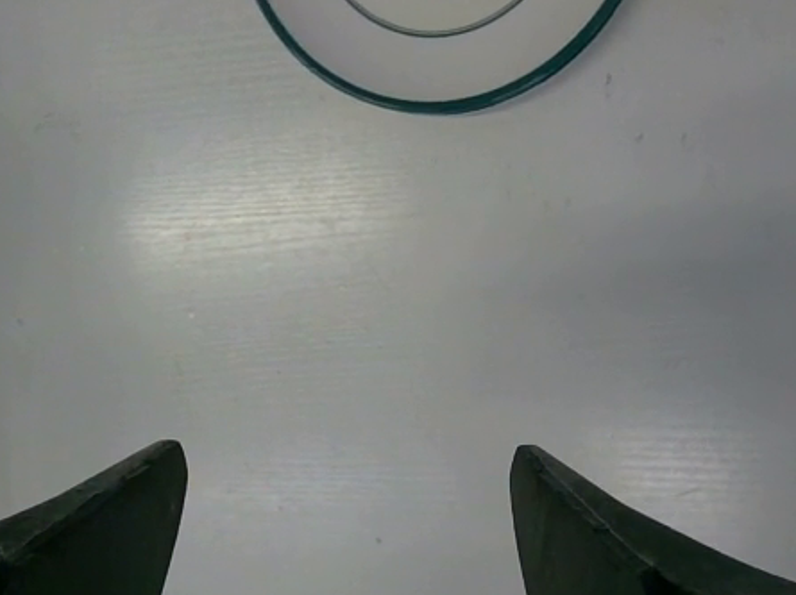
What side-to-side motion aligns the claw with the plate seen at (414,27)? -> right 0.9 in
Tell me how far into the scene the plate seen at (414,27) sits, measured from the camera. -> 12.8 in
